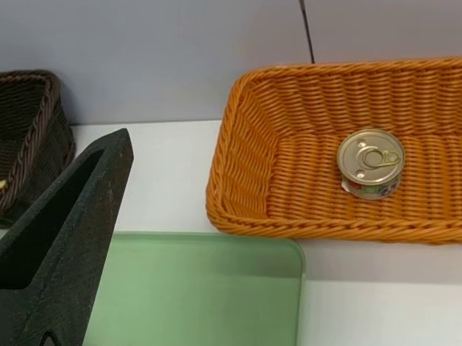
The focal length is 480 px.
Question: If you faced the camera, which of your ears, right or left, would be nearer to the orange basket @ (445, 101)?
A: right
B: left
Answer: B

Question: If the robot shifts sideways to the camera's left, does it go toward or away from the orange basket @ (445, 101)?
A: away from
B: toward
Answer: A

